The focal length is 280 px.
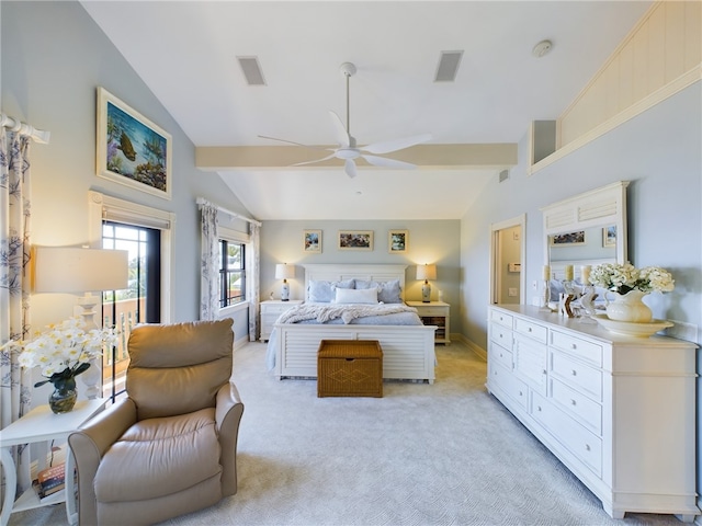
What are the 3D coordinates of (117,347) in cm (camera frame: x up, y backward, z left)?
(-93, -308, 254)

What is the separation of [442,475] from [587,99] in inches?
142

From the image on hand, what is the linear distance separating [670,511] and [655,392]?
2.26 feet

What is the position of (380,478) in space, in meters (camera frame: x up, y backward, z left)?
(-1.51, -1.98, -0.20)

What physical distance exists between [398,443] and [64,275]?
267 centimetres

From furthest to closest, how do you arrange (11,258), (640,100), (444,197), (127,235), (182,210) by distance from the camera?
(444,197) > (182,210) > (127,235) > (640,100) > (11,258)

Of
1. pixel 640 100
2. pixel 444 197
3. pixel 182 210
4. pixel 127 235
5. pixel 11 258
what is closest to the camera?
pixel 11 258

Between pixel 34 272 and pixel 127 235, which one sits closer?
pixel 34 272

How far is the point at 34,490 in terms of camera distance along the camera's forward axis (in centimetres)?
168

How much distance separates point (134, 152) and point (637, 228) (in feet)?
14.2

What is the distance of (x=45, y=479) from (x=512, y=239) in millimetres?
5411

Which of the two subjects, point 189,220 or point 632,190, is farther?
point 189,220

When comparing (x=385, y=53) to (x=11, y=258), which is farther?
(x=385, y=53)

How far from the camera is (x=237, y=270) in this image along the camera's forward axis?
5.39 meters

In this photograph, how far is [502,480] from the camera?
6.47 feet

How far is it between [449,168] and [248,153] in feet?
8.60

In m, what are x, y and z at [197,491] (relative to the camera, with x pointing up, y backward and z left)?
(-1.32, -1.63, 0.88)

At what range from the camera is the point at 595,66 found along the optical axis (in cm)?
253

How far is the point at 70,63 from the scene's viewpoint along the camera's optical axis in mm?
2113

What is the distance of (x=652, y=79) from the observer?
210 cm

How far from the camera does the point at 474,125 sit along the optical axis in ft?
10.7

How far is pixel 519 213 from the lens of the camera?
3574 millimetres

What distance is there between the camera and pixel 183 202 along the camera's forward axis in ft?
11.6
